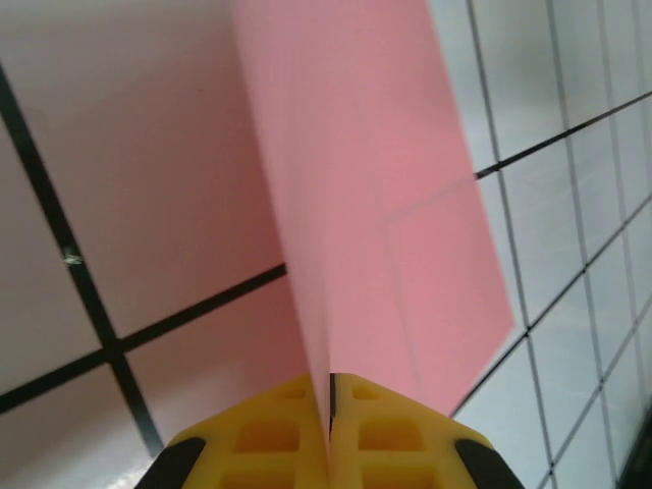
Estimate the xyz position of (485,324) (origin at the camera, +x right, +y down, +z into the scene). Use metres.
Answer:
(0.084, 0.040, 0.209)

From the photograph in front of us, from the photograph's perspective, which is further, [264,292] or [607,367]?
[607,367]

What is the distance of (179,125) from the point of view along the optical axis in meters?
0.109

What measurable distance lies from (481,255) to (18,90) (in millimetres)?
192

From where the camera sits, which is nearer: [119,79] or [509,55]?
[119,79]

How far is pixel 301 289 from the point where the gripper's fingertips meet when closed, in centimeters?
4.8

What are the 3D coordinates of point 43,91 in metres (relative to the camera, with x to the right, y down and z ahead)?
(-0.063, -0.035, 0.090)

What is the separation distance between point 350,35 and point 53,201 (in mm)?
114

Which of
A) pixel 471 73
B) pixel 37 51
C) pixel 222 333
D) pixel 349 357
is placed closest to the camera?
pixel 37 51

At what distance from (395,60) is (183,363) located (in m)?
0.138

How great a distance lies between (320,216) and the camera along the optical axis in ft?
0.461

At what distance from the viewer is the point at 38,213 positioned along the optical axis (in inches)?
3.51

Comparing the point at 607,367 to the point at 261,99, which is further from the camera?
the point at 607,367

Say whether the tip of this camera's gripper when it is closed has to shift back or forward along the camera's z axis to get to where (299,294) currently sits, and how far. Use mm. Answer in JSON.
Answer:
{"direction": "forward", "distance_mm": 41}

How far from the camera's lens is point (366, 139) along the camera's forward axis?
0.153 meters

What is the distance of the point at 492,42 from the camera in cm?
21.2

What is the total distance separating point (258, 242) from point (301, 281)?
0.022 m

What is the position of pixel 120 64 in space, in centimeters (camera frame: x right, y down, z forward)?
(-5.1, -4.5, 10.0)

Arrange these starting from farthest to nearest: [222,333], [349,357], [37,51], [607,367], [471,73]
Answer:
[607,367] → [471,73] → [349,357] → [222,333] → [37,51]

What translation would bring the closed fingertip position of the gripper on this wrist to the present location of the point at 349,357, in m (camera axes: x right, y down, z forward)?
(0.008, 0.006, 0.055)

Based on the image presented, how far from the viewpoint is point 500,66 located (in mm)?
217

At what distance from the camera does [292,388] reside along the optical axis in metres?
0.082

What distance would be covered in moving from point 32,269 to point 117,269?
0.69 inches

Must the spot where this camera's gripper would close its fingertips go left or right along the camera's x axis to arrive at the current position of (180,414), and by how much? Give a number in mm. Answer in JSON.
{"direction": "left", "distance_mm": 41}

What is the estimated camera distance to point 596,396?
31.2 cm

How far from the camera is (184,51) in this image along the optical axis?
0.360 ft

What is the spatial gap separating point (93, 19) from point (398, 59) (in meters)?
0.113
